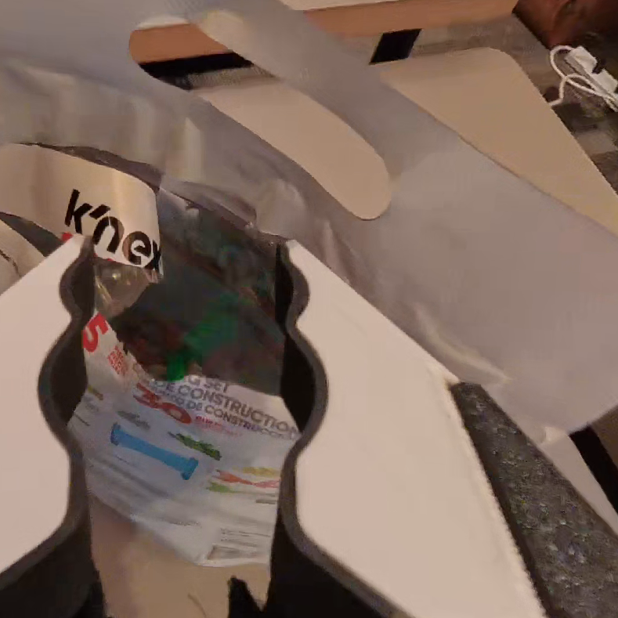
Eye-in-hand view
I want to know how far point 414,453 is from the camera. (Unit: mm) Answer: Somewhere near 85 mm.
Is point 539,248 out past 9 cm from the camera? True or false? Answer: True
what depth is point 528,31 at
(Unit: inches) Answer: Somewhere near 85.9 in.
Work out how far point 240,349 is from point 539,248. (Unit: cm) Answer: 7.7 cm
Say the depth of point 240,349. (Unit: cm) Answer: Around 17.1 cm.
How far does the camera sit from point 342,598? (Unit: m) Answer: 0.070 m.
